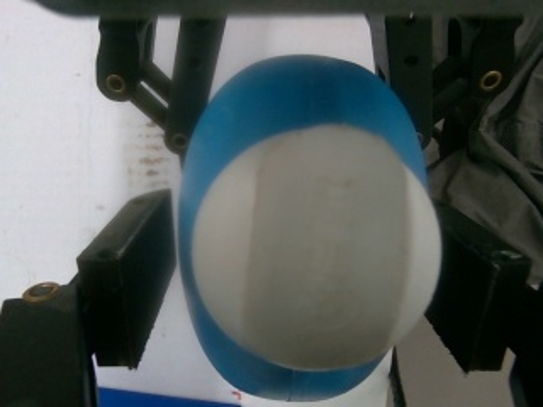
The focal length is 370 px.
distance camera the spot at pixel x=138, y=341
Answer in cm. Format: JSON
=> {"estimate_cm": 7.9}
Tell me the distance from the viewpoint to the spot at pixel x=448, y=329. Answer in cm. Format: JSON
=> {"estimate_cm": 8.5}
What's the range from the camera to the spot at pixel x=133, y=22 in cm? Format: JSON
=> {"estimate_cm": 8.7}
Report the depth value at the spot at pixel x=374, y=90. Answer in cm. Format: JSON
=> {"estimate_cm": 8.0}
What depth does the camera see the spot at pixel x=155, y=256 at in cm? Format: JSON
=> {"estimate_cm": 8.9}
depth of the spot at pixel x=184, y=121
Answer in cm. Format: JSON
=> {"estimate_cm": 10.0}
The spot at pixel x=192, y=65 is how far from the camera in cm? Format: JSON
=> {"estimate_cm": 9.2}
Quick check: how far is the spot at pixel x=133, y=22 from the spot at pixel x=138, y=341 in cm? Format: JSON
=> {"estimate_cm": 7.5}
